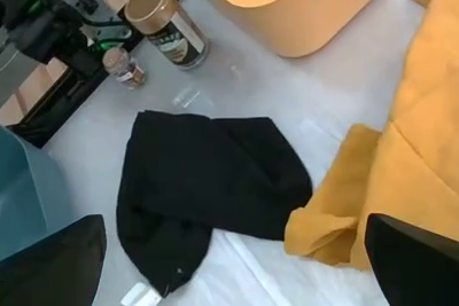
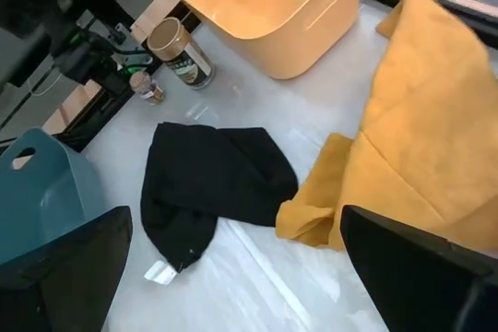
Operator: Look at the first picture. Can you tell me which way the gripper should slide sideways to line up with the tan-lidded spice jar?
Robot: left
